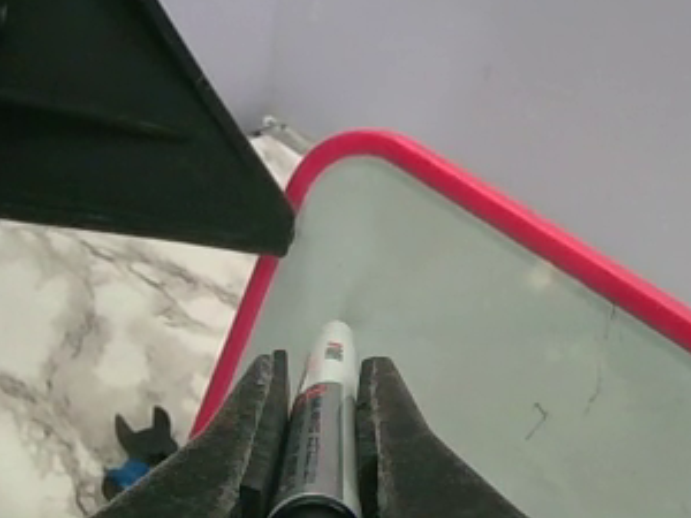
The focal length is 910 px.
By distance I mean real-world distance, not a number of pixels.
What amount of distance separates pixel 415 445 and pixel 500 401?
0.319 feet

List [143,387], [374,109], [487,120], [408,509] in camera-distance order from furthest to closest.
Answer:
[374,109], [487,120], [143,387], [408,509]

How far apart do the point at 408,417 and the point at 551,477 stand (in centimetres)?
8.8

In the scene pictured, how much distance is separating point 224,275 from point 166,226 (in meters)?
0.411

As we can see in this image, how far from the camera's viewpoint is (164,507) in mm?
87

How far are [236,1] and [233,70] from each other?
0.202 ft

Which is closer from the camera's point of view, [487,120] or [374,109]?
[487,120]

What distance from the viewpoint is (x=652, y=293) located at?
0.583ft

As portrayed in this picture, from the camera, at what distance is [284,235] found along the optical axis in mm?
221

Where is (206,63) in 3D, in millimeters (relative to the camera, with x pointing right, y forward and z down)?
(-115, 751, -162)

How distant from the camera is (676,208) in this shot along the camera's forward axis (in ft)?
1.914

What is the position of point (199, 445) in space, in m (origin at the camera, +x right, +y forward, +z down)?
(-0.017, 0.105, 0.022)

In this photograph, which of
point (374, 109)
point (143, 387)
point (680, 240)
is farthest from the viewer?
point (374, 109)

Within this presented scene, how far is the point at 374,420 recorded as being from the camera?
11.3 cm

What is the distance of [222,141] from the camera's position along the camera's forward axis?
0.209 m

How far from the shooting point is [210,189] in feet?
0.689

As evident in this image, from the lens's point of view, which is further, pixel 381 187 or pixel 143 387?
pixel 143 387

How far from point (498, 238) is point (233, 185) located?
6.3cm

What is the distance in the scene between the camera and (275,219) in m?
0.219

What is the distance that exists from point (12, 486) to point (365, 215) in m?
0.316

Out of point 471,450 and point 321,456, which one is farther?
point 471,450

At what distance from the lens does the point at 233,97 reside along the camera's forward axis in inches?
31.26

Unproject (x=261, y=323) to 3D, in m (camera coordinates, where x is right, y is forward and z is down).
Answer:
(-0.022, 0.238, 0.017)
